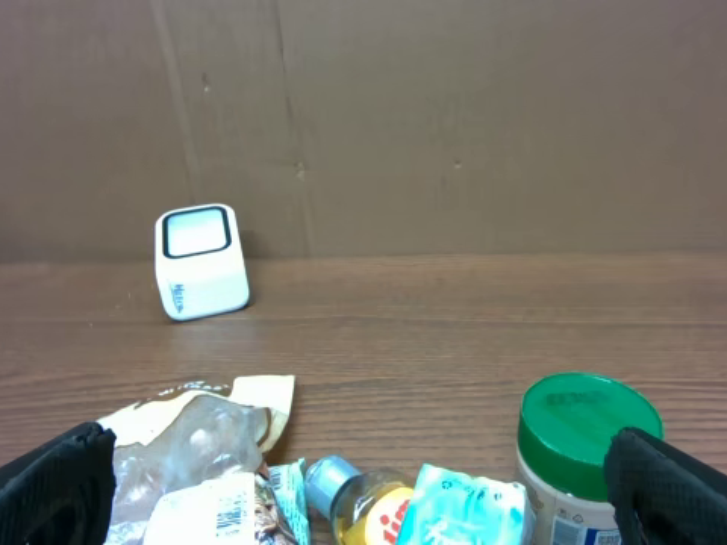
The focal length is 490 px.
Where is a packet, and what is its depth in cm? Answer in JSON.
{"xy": [470, 509], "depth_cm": 21.0}
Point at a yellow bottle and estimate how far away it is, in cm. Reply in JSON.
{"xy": [362, 500], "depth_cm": 25.8}
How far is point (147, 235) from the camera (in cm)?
68.2
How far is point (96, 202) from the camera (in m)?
0.67
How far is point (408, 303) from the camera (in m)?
0.52
